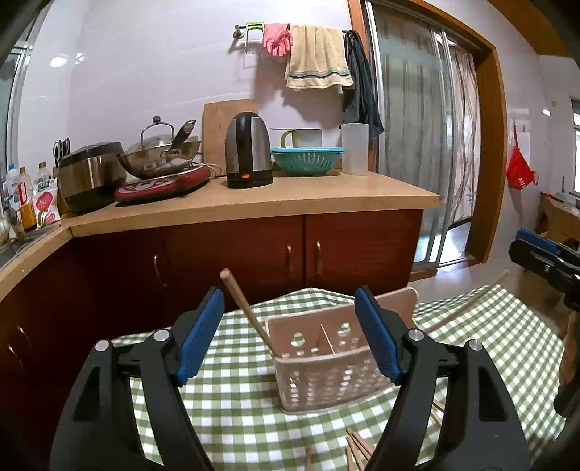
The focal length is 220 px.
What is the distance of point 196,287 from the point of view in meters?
0.570

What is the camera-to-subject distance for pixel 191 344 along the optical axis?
0.073 meters

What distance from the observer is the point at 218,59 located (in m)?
0.790

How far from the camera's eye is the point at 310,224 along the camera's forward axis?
0.544 metres

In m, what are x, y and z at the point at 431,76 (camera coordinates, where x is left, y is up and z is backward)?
(-1.076, 1.191, -1.114)

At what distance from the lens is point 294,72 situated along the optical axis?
0.810 meters

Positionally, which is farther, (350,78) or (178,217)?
(350,78)

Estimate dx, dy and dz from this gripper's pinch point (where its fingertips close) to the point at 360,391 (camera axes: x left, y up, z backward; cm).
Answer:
(-9.2, -16.9, -9.5)

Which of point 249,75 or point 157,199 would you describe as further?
point 249,75

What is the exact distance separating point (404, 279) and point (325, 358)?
614mm

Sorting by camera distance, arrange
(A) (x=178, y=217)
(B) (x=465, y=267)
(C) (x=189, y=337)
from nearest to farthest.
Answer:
(C) (x=189, y=337)
(A) (x=178, y=217)
(B) (x=465, y=267)

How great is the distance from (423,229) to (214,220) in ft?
5.238

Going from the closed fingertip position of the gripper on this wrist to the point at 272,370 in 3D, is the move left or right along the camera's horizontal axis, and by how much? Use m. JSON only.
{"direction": "left", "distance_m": 0.027}

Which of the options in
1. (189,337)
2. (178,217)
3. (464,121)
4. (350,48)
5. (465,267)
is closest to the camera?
(189,337)

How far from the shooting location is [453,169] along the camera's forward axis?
126.3 centimetres

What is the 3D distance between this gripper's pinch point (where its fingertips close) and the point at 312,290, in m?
0.410

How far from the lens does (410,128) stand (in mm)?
1291

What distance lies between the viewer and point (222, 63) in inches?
31.50

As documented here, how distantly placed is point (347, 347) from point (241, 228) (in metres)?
0.364

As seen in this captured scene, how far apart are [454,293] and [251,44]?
78.99 inches

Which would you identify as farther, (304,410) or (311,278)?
(311,278)

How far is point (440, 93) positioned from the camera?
3.552 ft

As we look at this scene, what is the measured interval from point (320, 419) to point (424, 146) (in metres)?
1.726

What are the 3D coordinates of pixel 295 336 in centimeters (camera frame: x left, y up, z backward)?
(-0.7, -12.1, -24.4)

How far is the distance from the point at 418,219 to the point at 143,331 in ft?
3.212

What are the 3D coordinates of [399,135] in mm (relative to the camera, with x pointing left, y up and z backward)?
(-758, 678, -1304)

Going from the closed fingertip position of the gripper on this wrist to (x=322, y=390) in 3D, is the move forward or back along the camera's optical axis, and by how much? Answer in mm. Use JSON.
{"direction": "forward", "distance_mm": 75}
